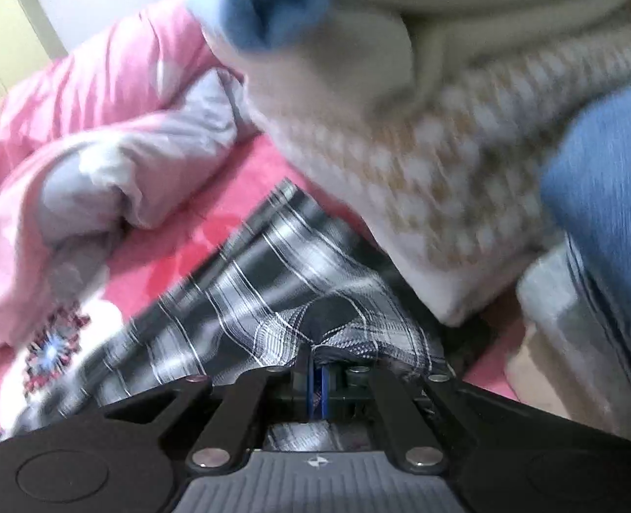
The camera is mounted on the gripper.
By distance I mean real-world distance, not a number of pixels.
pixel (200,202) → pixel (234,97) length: 15.5 centimetres
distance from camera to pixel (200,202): 38.7 centimetres
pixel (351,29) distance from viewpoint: 7.0 centimetres
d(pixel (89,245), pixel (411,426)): 42.4 centimetres
